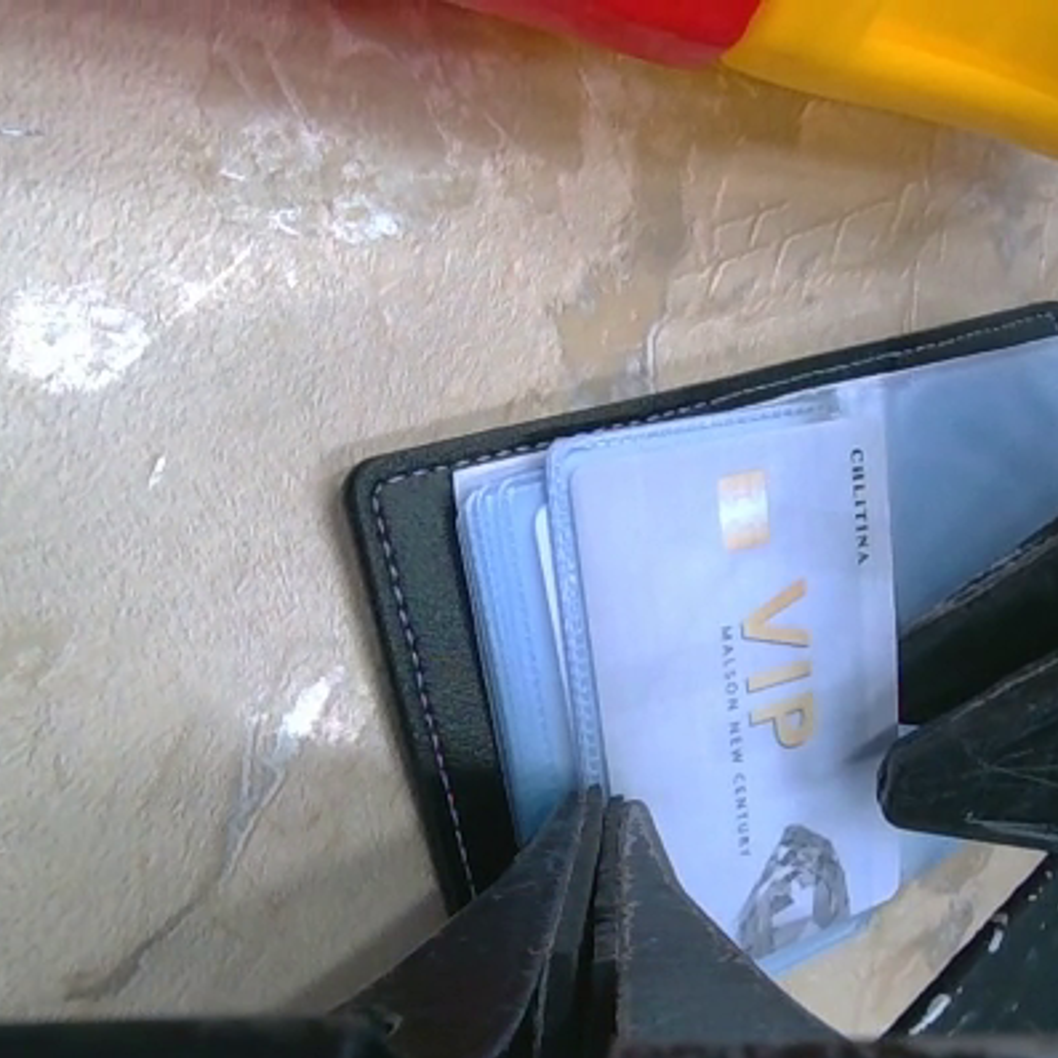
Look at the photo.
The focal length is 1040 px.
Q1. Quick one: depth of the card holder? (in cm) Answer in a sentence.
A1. The card holder sits about 13.2 cm away.

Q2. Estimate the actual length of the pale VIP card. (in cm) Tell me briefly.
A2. Looks like 8.4 cm.

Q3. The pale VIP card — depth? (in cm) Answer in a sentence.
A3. I'd say 15.5 cm.

